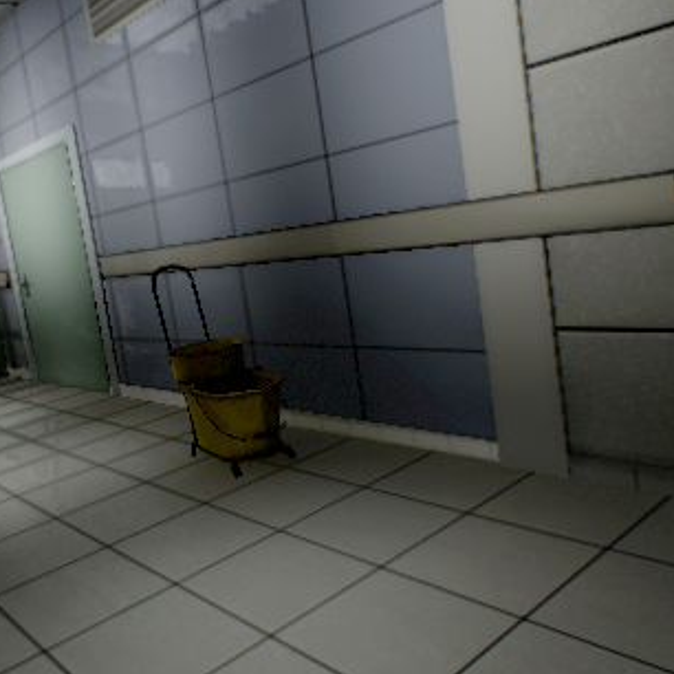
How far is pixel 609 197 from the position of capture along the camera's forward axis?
2.66 meters

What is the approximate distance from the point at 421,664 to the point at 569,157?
1832 millimetres

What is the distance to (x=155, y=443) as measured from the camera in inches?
162

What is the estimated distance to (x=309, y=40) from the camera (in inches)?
135

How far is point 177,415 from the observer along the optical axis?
4713mm

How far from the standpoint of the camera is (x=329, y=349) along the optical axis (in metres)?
3.83

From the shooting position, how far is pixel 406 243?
3.27 meters

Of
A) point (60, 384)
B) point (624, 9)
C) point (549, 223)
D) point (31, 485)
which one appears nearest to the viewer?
point (624, 9)

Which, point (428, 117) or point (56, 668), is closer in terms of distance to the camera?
point (56, 668)

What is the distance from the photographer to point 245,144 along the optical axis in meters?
3.90

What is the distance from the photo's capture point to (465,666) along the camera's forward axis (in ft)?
6.34

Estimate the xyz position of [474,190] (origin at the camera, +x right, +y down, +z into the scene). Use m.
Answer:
(0.53, -0.61, 3.02)

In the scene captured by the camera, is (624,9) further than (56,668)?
Yes

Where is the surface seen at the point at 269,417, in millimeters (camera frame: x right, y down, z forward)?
(-346, 383, 3438)

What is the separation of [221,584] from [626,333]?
1.70 m

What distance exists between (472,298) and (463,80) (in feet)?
2.95

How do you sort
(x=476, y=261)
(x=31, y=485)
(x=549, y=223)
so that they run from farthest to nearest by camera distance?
(x=31, y=485) > (x=476, y=261) > (x=549, y=223)

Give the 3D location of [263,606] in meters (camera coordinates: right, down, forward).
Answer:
(-0.25, 0.85, 2.27)

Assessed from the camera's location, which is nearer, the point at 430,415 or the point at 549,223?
the point at 549,223

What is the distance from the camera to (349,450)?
3.65m

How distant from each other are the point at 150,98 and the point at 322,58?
5.00 ft

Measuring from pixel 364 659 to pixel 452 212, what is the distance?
1816 mm

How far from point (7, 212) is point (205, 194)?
3199 mm
